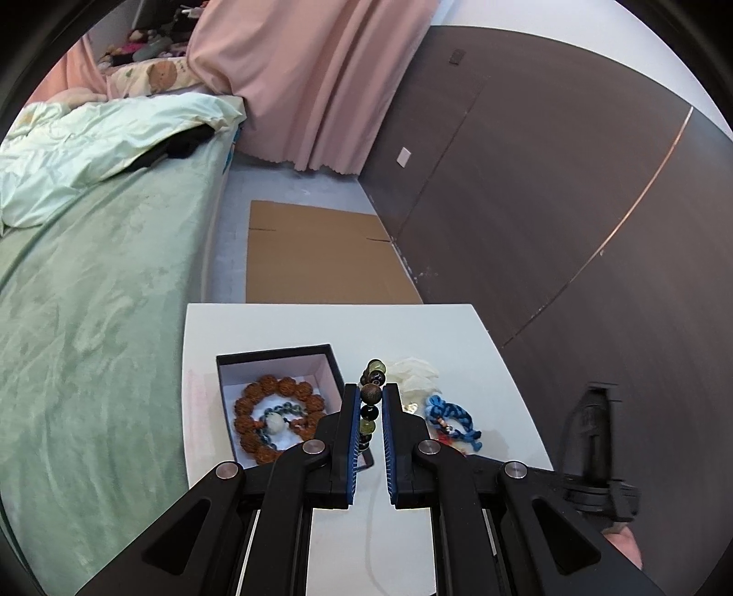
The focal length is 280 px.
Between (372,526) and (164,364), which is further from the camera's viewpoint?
(164,364)

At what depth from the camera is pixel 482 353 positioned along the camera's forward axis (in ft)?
1.326

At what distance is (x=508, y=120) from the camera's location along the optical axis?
68.4 centimetres

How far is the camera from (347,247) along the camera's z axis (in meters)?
1.192

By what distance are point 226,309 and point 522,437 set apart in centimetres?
41.8

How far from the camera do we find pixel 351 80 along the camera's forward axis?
1.054 m

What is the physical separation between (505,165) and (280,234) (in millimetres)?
895

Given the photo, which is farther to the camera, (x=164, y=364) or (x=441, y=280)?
(x=441, y=280)

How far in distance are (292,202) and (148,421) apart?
128.9cm

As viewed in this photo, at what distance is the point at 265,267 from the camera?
95.6 cm

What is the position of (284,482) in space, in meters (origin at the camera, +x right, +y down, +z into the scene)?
(-0.021, 0.041, 0.061)

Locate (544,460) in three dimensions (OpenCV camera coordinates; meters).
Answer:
(0.254, 0.205, 0.312)

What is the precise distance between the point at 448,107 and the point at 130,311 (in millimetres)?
1276

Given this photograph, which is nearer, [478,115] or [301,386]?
[301,386]

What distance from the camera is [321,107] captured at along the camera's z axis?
1.135 metres

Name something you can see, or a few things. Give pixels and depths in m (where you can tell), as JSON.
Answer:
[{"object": "dark bead bracelet", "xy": [369, 399]}, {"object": "brown bead bracelet", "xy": [276, 419]}, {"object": "open black box", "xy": [276, 355], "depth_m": 0.230}]

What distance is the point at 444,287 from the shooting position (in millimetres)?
1030

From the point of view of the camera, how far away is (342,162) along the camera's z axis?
1.485 meters
